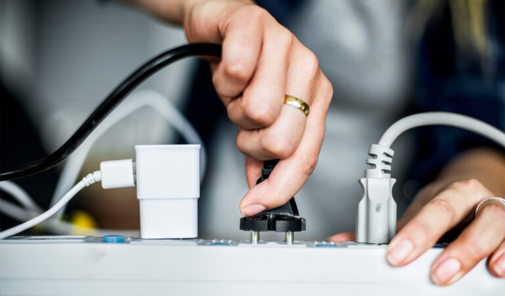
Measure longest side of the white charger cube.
around 5.1 centimeters
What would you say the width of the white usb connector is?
around 1.6 centimeters
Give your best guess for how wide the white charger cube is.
around 3.5 centimeters
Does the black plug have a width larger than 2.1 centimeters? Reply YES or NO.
YES
